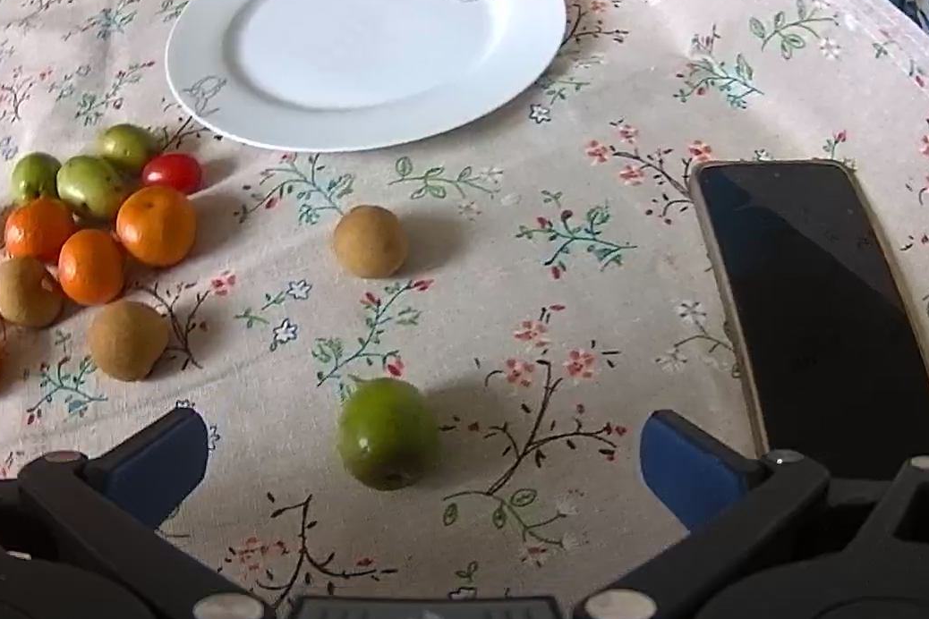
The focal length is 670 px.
**Approaching the brown fruit @ (x=370, y=241) to sweep it over to the black phone: come at it from the left or right, in camera terms? Return JSON.**
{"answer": "left"}

**If the arm must stay on the far side of the black phone from the lone green fruit @ (x=387, y=432), which side of the black phone should it be on, right or left? Return JSON.**
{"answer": "right"}

**Which of the brown fruit @ (x=370, y=241) or the lone green fruit @ (x=387, y=432) leaves more empty space between itself and the top of the image? Return JSON.**
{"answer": "the lone green fruit"}

**After mirroring the image top-to-bottom, which would appear higher, the lone green fruit @ (x=387, y=432) or the black phone? Return JSON.**
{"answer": "the lone green fruit"}

